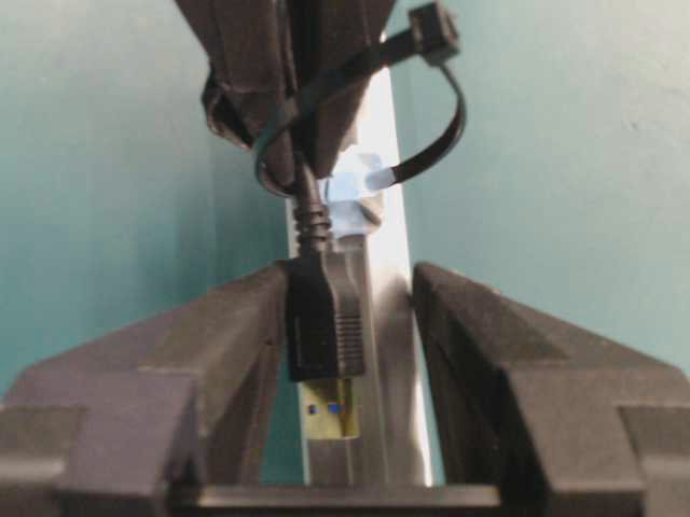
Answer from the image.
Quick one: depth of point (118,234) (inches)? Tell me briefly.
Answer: Approximately 8 in.
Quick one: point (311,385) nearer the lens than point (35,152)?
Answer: yes
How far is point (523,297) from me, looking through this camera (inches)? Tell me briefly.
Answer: It's 8 in away.
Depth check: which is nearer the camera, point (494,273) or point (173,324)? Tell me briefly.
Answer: The closer one is point (173,324).
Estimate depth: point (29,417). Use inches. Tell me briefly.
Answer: 3 in or so.
